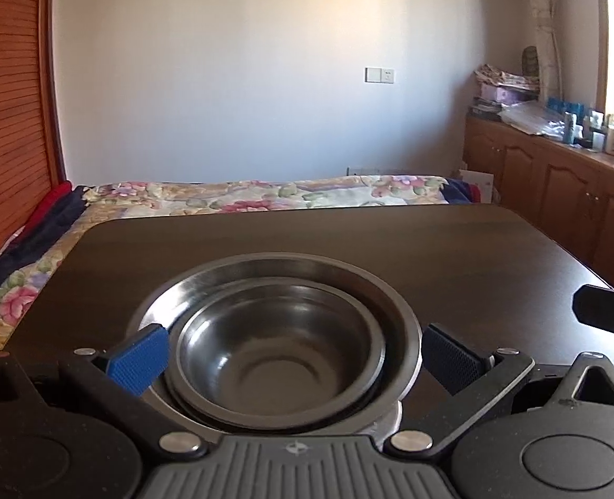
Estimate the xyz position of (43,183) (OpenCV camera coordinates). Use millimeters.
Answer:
(-896, -219, 1100)

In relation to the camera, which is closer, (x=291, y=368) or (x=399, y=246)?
(x=291, y=368)

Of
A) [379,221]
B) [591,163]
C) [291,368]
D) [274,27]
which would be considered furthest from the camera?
[274,27]

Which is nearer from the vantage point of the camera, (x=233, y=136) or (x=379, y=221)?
(x=379, y=221)

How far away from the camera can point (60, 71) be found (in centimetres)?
181.4

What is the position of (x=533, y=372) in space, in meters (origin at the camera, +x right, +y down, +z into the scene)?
(0.058, 0.032, 0.085)

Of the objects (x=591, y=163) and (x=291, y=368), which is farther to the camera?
(x=591, y=163)

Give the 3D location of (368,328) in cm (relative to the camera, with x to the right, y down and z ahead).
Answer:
(3.9, 5.0, 24.4)

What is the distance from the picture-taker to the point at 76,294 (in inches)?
14.59

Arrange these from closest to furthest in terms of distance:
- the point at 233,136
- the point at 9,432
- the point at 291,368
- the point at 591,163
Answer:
the point at 9,432
the point at 291,368
the point at 591,163
the point at 233,136

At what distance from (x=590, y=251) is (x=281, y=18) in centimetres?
192.4

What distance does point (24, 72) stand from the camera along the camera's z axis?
2.923 ft

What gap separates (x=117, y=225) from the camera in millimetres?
533

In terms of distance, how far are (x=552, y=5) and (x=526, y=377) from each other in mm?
2440

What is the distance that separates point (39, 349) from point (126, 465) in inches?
12.99

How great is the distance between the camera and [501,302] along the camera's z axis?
37.2 cm

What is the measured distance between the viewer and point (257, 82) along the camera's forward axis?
204.0 cm

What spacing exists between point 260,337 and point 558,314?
0.306m

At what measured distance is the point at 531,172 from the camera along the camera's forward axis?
166.6 centimetres

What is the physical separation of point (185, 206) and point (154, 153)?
1.013m

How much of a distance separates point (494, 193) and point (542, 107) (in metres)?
0.575

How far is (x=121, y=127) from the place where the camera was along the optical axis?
2.036 m

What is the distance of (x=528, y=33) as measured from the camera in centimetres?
196.0
